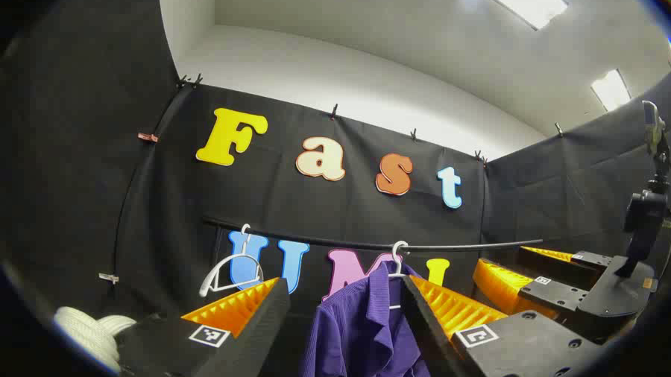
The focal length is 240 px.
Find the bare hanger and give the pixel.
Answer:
[232,267]

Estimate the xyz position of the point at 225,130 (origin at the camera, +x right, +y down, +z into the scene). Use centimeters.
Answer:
(-50.9, -28.9, 98.1)

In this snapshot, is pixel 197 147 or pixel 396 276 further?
pixel 197 147

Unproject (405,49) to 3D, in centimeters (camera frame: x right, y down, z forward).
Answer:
(66.6, -150.1, 185.0)

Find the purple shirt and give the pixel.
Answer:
(356,349)

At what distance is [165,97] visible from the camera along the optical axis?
860mm

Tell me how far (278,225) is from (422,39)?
2115 mm

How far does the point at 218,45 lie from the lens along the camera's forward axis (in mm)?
1574

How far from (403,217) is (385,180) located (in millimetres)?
224

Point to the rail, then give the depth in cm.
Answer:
(376,246), 53.2 cm

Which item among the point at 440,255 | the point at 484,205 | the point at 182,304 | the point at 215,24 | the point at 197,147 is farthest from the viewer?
the point at 215,24

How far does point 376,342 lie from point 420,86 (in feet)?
7.477

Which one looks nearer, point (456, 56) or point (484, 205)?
point (484, 205)

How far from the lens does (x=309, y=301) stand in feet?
2.691

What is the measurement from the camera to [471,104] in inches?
81.87

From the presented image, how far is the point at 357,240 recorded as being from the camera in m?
0.988

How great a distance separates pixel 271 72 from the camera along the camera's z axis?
1588 millimetres

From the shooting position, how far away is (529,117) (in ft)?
7.123

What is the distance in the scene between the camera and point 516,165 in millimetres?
1168

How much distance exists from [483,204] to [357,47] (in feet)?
6.491
